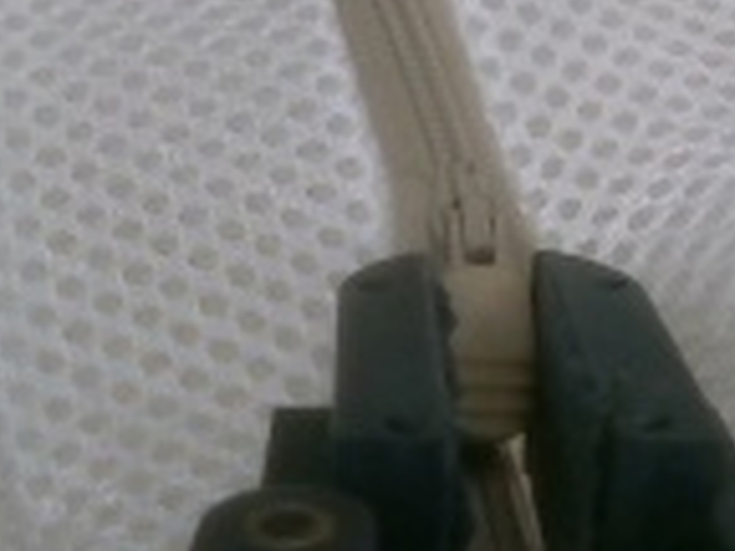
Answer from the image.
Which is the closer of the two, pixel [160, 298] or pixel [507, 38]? pixel [160, 298]
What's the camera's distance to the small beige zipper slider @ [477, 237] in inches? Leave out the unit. 4.0
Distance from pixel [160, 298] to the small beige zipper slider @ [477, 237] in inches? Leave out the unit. 1.2
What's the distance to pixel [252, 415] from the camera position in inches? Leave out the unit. 4.0
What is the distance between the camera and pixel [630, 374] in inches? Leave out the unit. 3.1
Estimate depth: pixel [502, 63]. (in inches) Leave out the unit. 5.5
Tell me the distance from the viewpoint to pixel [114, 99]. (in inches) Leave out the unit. 4.7
